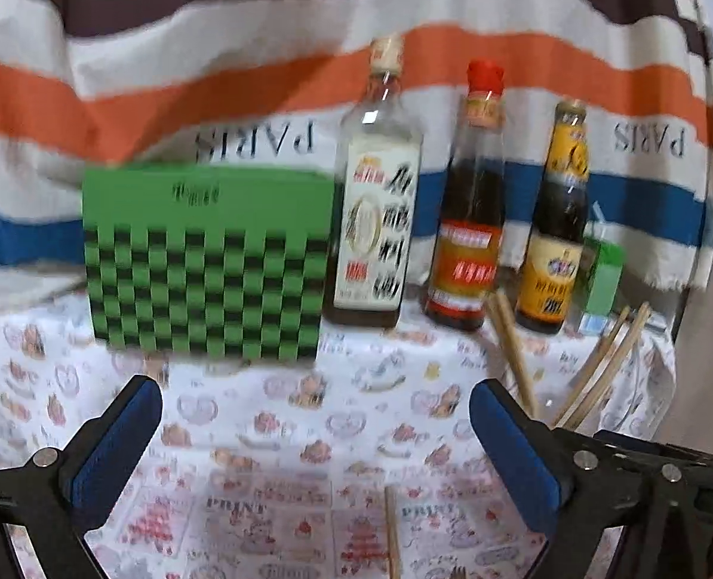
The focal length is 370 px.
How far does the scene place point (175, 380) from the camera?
269 mm

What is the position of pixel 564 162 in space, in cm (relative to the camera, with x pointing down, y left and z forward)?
(-12.1, -21.0, 30.8)

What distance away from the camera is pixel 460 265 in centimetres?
32.3

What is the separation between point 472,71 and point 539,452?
1.065 ft

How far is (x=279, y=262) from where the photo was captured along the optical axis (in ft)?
0.77

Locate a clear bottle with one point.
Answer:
[375,209]

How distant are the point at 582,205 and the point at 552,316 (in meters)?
0.12

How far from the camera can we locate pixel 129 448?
0.253ft

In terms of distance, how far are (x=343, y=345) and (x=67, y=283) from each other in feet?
0.91

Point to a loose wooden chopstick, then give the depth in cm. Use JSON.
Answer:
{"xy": [394, 567], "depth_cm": 22.9}

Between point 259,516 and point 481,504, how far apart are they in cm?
21.0

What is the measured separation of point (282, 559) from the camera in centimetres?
22.5

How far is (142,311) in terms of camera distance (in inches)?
8.88

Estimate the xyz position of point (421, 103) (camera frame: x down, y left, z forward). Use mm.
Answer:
(-165, -63, 296)

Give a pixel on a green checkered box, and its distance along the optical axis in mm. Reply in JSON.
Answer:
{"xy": [208, 263], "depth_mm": 224}

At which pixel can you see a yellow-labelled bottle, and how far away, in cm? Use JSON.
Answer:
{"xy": [557, 227], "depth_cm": 32.3}

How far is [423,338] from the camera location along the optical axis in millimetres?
321

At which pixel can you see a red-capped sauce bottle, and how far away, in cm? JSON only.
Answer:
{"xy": [470, 209], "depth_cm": 31.0}

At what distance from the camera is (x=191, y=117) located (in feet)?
0.92

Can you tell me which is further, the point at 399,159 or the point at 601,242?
the point at 601,242

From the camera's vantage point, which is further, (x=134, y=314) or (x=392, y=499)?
(x=392, y=499)

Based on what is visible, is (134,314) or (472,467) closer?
(134,314)
